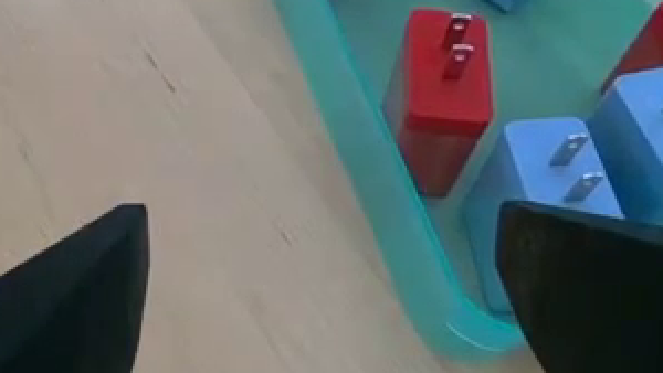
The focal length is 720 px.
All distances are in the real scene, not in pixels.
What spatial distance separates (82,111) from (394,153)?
0.14 metres

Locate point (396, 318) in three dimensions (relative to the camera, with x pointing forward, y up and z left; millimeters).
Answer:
(264, -46, -22)

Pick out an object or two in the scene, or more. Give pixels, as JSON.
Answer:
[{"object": "green tray", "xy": [367, 142]}]

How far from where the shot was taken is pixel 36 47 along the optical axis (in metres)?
0.30

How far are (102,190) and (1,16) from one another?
0.338ft

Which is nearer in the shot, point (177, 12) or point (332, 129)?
point (332, 129)

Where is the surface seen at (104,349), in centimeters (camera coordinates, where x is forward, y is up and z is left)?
(8.6, -2.0, 2.7)

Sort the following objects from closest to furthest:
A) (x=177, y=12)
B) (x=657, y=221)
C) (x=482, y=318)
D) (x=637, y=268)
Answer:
1. (x=637, y=268)
2. (x=482, y=318)
3. (x=657, y=221)
4. (x=177, y=12)

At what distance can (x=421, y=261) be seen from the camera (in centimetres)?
23.3

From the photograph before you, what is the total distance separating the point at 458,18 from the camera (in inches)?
9.92

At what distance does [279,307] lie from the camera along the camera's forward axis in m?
0.26

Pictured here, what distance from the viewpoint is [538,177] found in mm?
230

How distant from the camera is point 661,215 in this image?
0.25 meters

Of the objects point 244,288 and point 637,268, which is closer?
point 637,268

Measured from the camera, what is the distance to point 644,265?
3.10 inches

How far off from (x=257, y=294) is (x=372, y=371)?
0.05 m

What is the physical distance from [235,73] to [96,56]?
0.06 m

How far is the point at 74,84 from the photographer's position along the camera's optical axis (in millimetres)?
292
